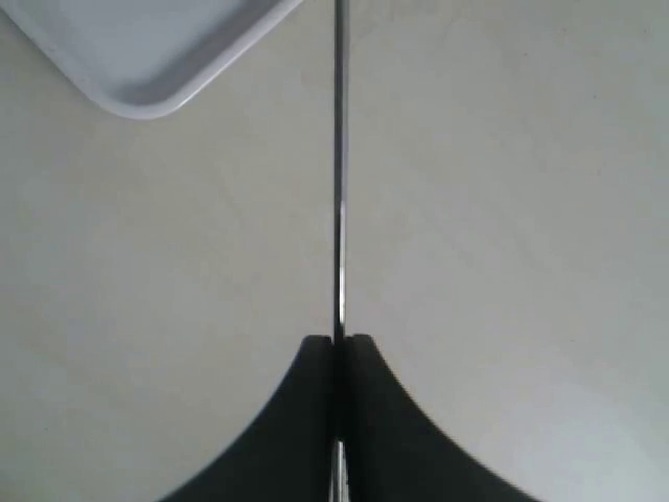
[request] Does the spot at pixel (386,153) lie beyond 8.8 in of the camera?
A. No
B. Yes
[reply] B.
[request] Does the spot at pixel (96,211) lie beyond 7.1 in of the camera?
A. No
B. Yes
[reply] B.
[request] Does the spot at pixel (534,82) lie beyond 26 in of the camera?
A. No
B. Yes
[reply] A.
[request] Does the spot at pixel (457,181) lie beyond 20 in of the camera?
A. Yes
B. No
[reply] B.
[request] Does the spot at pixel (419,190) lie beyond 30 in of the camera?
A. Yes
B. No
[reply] B.
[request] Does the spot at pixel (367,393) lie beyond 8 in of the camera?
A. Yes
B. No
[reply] B.
